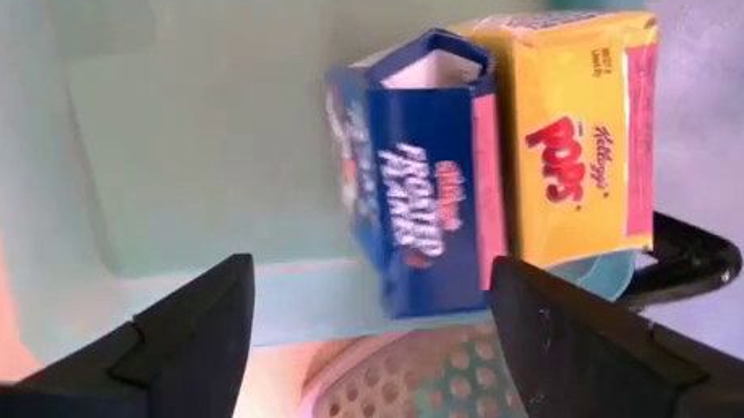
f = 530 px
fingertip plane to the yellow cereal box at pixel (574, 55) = 0.046m
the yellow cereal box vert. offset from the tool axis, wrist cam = 0.040m up
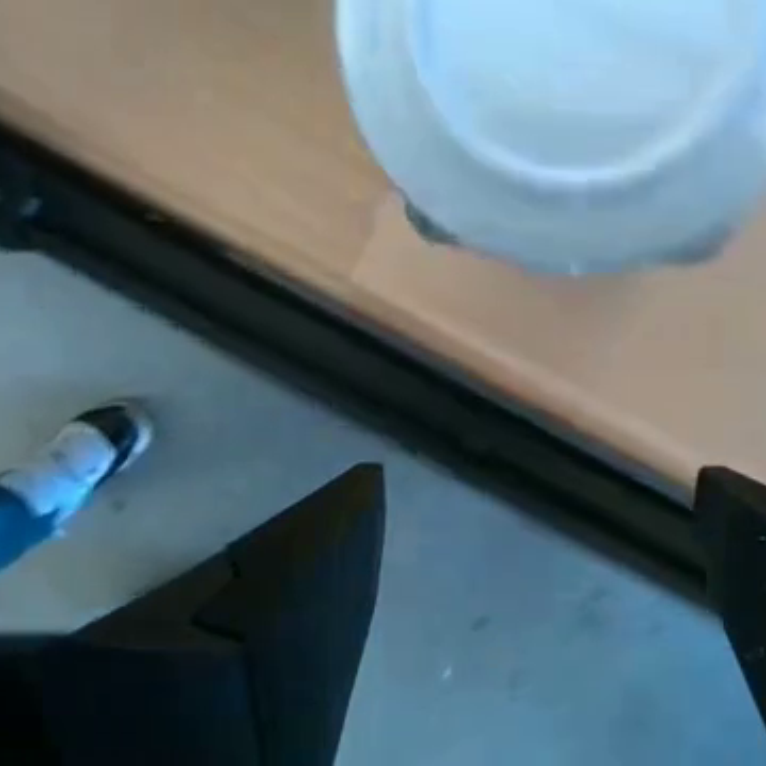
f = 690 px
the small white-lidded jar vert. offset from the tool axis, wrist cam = 0.055m up
